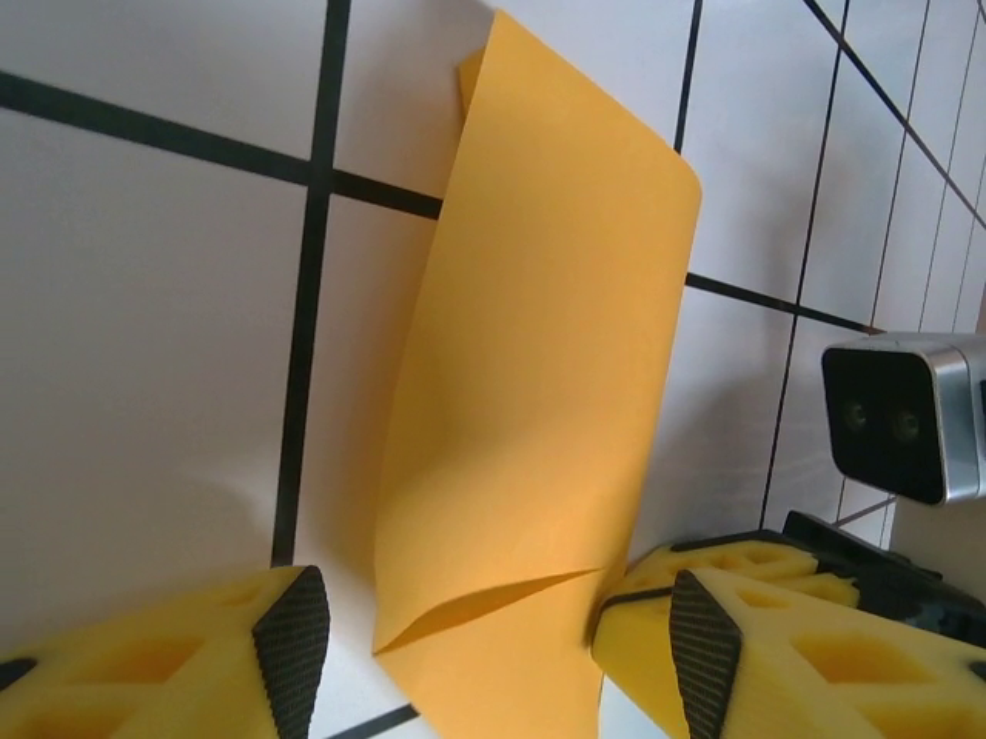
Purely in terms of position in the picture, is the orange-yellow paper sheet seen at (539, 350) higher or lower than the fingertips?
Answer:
higher
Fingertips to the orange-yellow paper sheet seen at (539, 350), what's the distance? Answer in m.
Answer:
0.049 m
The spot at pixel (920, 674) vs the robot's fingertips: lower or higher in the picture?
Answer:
lower
